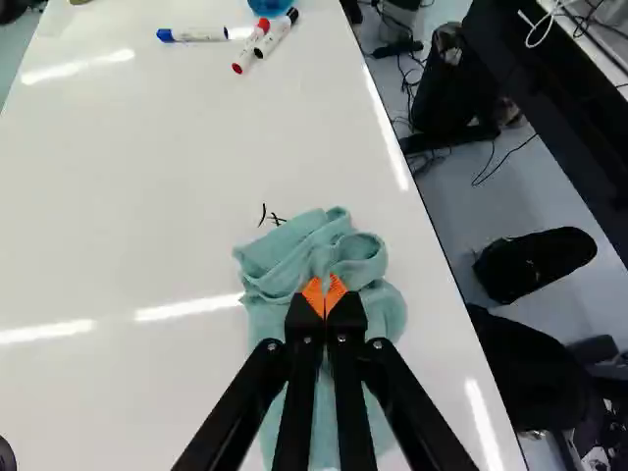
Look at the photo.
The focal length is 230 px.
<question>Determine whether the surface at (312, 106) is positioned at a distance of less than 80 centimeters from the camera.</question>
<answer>Yes.</answer>
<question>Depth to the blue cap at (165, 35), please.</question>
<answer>I'd estimate 37.6 centimeters.</answer>
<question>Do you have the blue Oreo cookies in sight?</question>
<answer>No.</answer>
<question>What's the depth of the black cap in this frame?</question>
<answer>38.7 centimeters or so.</answer>
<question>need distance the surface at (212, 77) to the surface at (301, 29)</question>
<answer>17.6 centimeters</answer>
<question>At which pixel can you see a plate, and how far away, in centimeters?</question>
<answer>This image doesn't seem to have a plate in it.</answer>
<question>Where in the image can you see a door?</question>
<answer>There isn't a door in this view.</answer>
